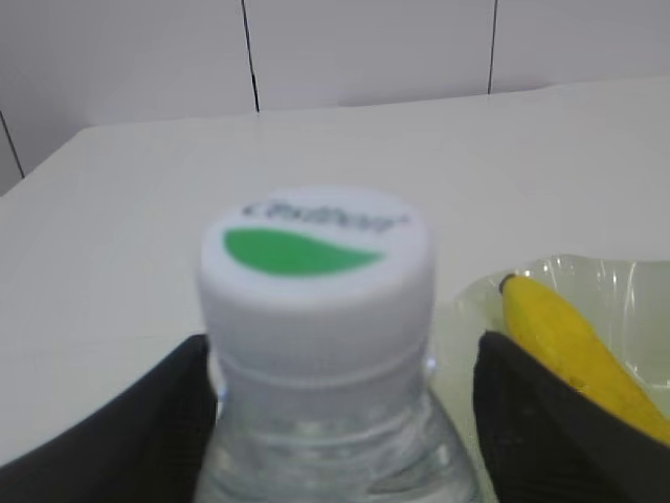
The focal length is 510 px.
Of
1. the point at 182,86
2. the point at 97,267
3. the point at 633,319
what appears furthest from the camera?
the point at 182,86

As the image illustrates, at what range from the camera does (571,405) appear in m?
0.086

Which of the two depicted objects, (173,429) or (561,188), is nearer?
(173,429)

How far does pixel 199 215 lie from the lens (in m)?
0.488

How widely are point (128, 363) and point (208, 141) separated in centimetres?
43.9

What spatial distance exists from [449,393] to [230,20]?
2.227ft

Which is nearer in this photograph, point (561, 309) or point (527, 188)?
point (561, 309)

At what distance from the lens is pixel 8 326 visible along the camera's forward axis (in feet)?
1.152

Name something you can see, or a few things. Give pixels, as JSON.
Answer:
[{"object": "white cap", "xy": [315, 275]}]

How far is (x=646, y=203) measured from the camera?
17.55 inches

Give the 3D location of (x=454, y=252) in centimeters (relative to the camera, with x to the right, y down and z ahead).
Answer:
(9.3, 1.4, 39.7)

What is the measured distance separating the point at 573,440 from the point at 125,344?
30.2 cm

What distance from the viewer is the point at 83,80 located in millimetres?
782

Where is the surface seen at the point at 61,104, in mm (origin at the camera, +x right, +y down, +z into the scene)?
(-421, -199, 799)

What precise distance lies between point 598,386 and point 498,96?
0.650 m

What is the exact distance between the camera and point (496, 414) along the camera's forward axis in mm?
105

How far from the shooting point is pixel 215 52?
30.35 inches

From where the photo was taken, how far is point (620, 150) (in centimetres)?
56.1
